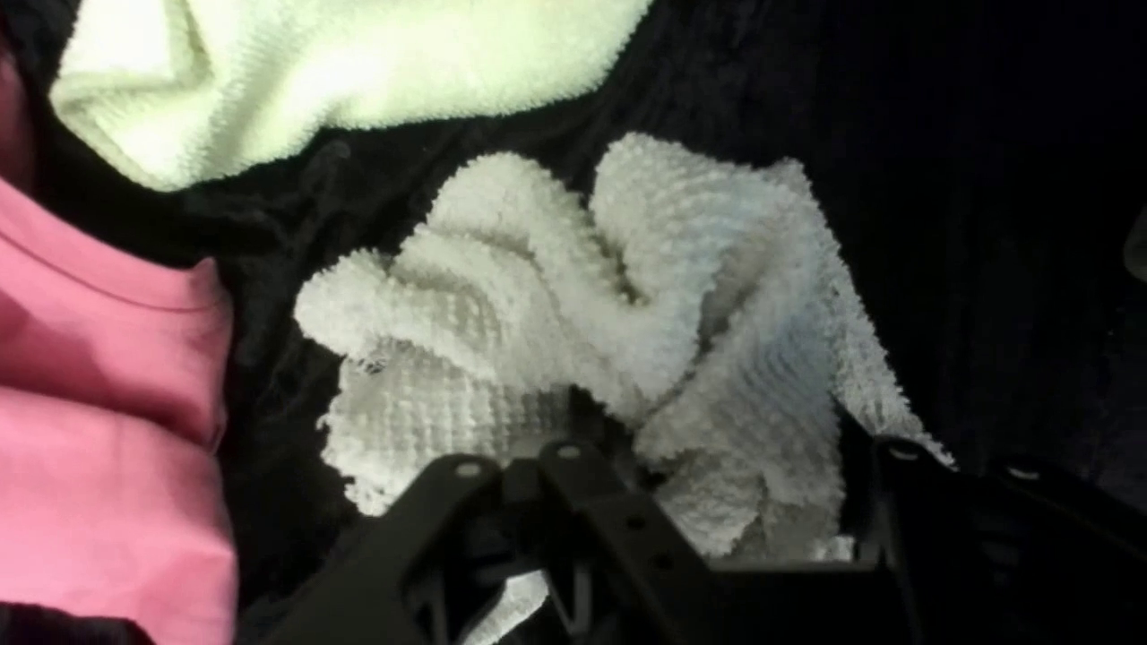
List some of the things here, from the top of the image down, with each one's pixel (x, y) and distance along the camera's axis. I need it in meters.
white textured towel: [173, 94]; 0.158 m
white textured towel: [712, 309]; 0.127 m
pink cloth: [112, 361]; 0.192 m

